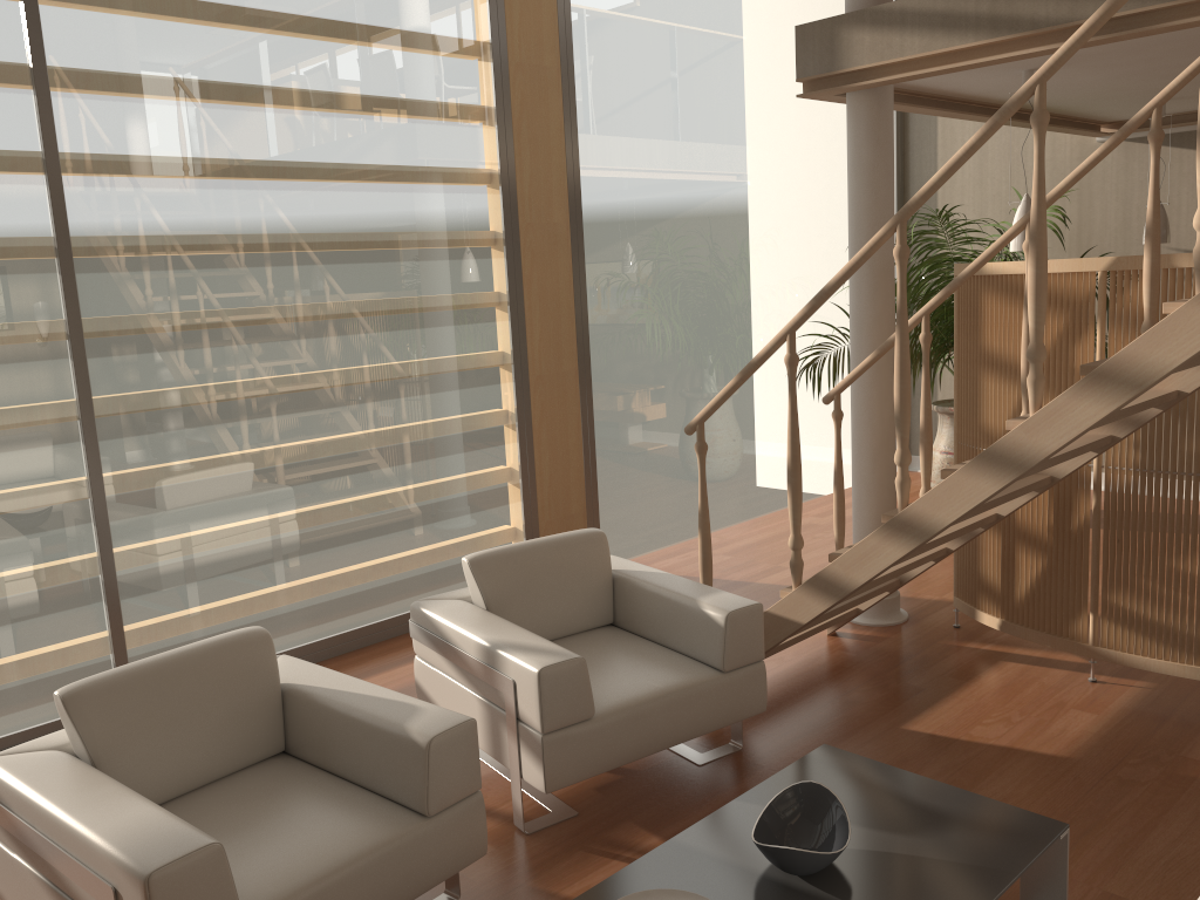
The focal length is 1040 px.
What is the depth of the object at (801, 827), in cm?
242.1
